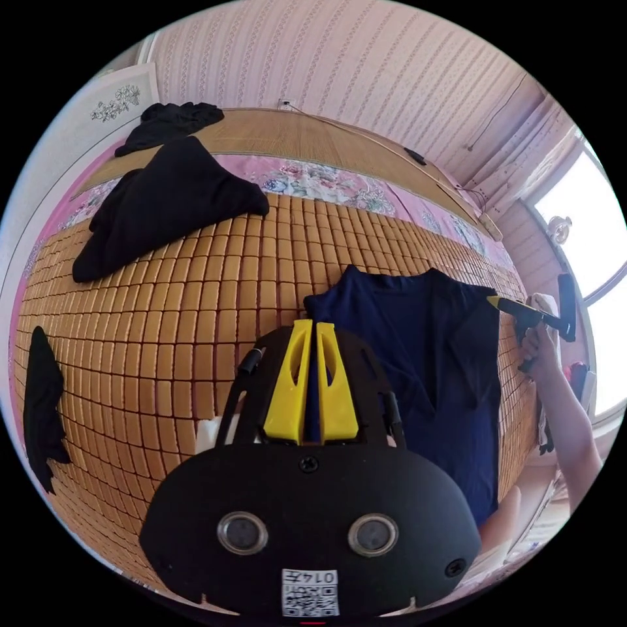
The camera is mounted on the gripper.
What distance separates the point at <183, 179> from the camera?
A. 8.1 centimeters B. 20.0 centimeters C. 12.7 centimeters D. 31.5 centimeters
B
Quick one: the point at <286, 230> or the point at <189, 360>, which is farther out from the camera?
A. the point at <189, 360> B. the point at <286, 230>
B
Say which is more distant from the camera: the point at <432, 323> or the point at <275, 168>.
A. the point at <432, 323> B. the point at <275, 168>
B
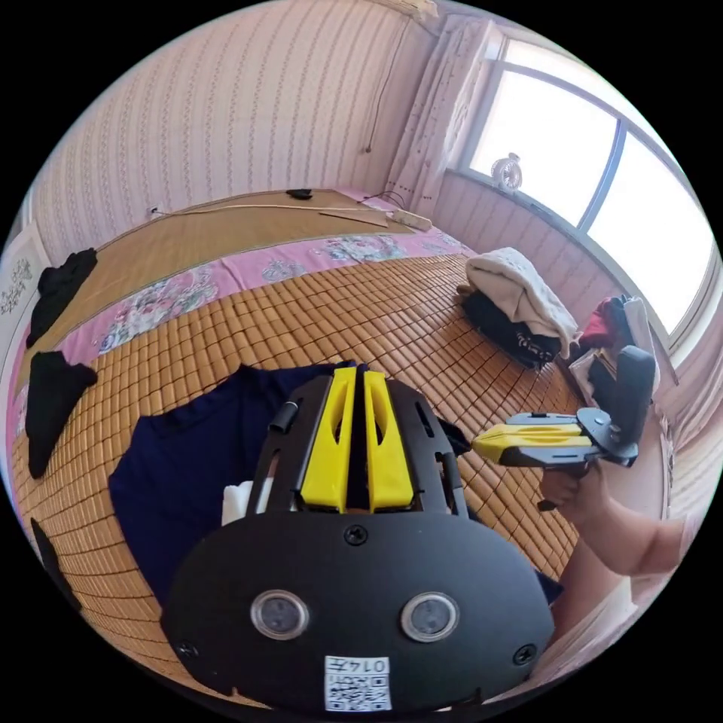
What distance separates the point at <225, 341> from the camera?
A. 73.3 centimeters B. 37.3 centimeters C. 19.0 centimeters D. 9.7 centimeters
B
Quick one: the point at <478, 338> or the point at <266, 328>, which is farther out from the camera?
A. the point at <266, 328> B. the point at <478, 338>
B
Say which is more distant from the camera: the point at <257, 190> or the point at <428, 205>.
A. the point at <428, 205> B. the point at <257, 190>
A
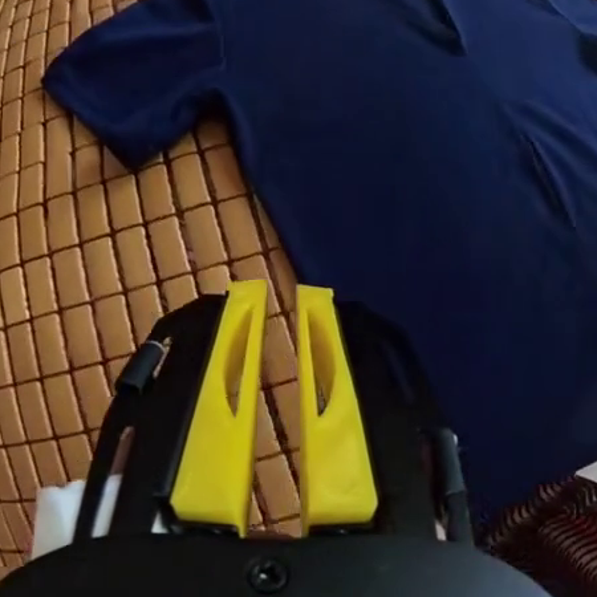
What distance separates the point at <540, 285> from the camera?
A. 6.2 centimeters B. 13.6 centimeters C. 29.6 centimeters
C
Quick one: the point at <530, 279> or the point at <376, 478>, which is farther out from the camera?
A. the point at <376, 478> B. the point at <530, 279>
B
Say which is more distant from the camera: the point at <498, 59> or the point at <105, 171>.
A. the point at <498, 59> B. the point at <105, 171>
A
